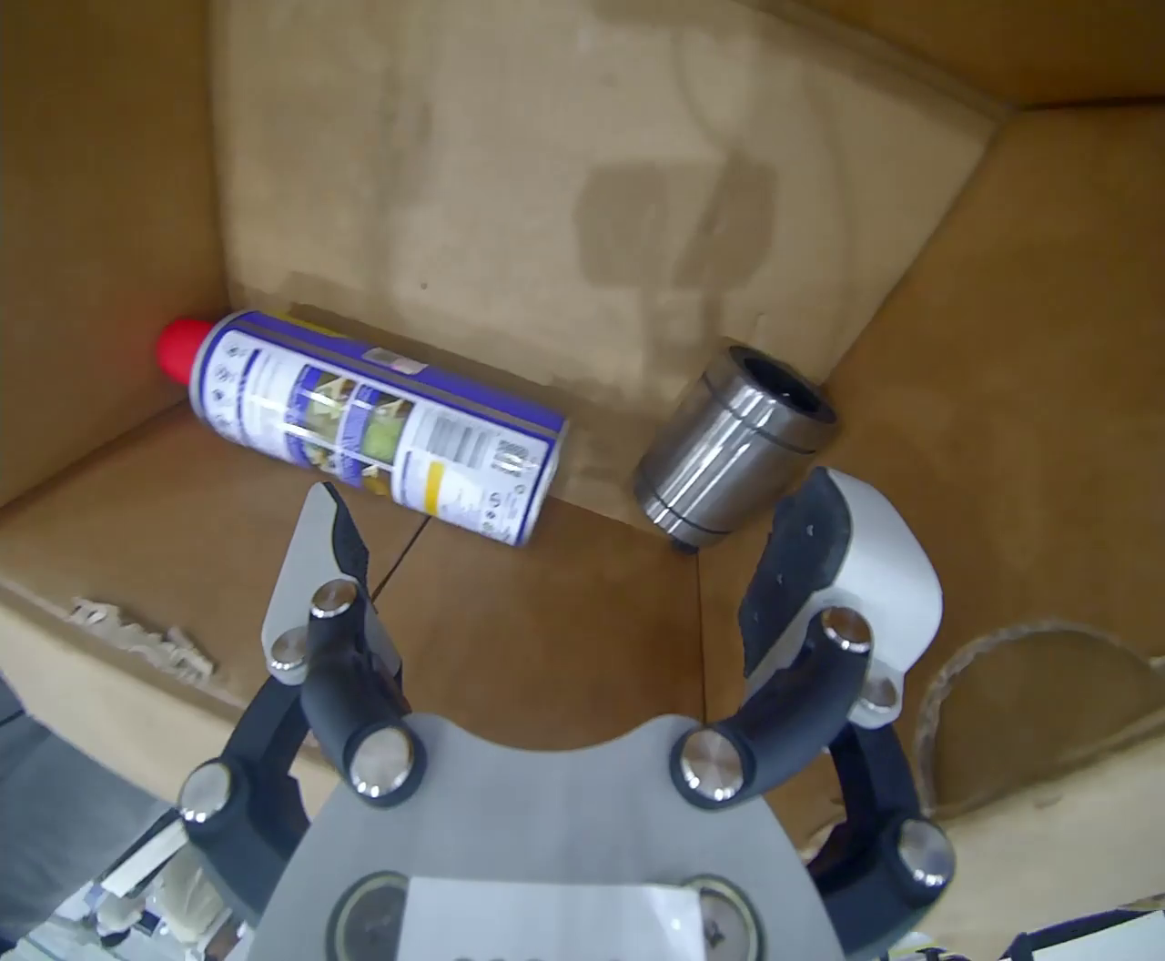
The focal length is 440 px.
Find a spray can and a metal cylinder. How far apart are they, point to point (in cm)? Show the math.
Spray can: pixel (462, 451), depth: about 17.4 cm
Metal cylinder: pixel (742, 431), depth: about 15.6 cm
Difference across the image: about 10.6 cm
Depth difference = 17.4 - 15.6 = 1.8 cm
Total distance = sqrt(difference across the image^2 + depth difference^2) = sqrt(10.6^2 + 1.8^2) = 10.8 cm
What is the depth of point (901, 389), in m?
0.132
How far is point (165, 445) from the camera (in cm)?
19.9
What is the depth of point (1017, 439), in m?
0.088
